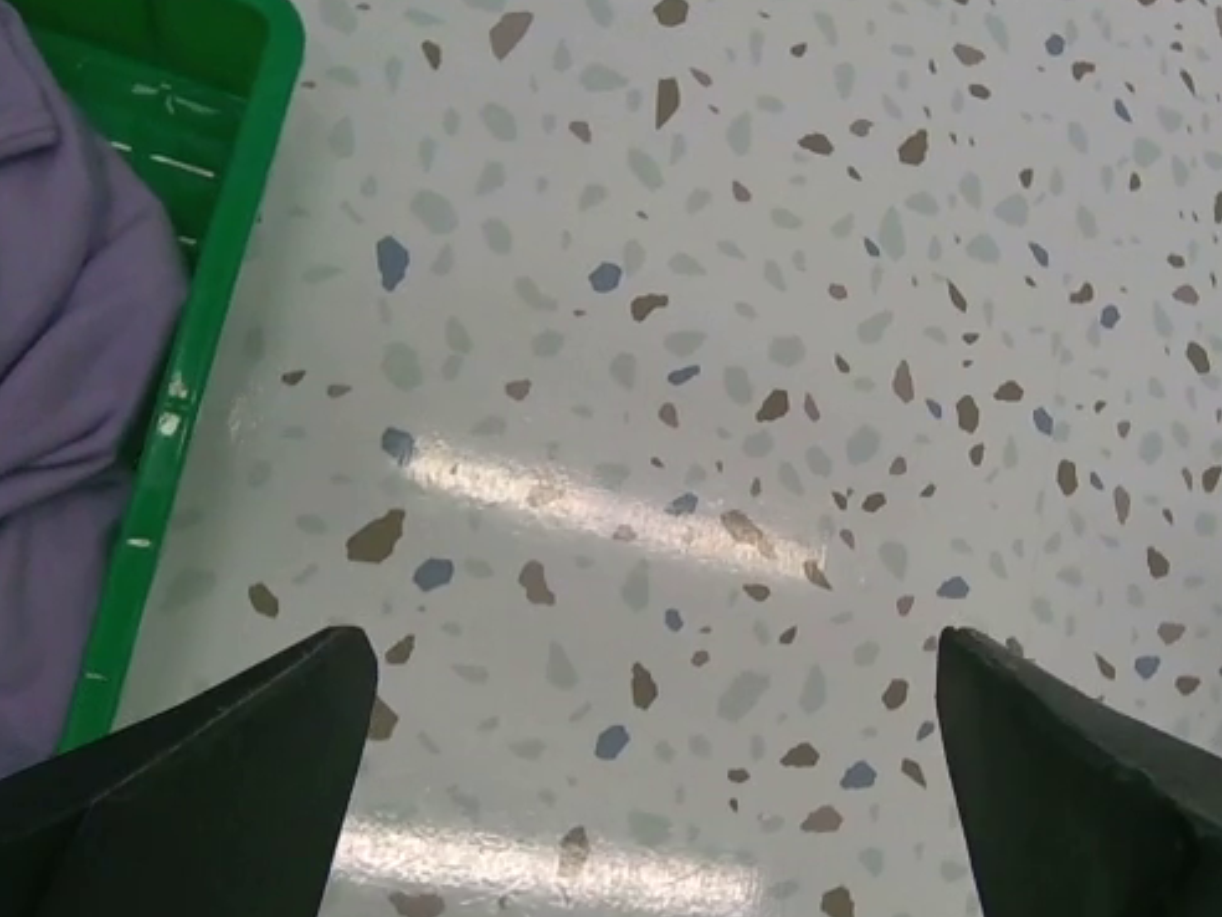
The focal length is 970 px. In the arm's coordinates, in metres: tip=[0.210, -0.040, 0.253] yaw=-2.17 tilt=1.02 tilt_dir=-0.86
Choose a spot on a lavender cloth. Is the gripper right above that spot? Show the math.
Lavender cloth: at (38, 282)
Spot straight below the gripper: (427, 624)
Offset right in the picture ≈ -0.128 m
Offset up in the picture ≈ 0.106 m
Picture right, in the arm's axes = (cos(yaw), sin(yaw)) = (cos(-2.17), sin(-2.17)) = (-0.564, -0.826)
Picture up, in the arm's axes = (-sin(yaw), cos(yaw)) = (0.826, -0.564)
Move = offset right × picture right + offset up × picture up = -0.128 × (-0.564, -0.826) + 0.106 × (0.826, -0.564) = (0.160, 0.046) m
Target = tip + move = (0.210, -0.040) + (0.160, 0.046) = (0.370, 0.006) m
Distance to move = √(0.160² + 0.046²) = 0.166 m
Lined up (within 0.02 m)? 0.166 ≥ 0.02, so no
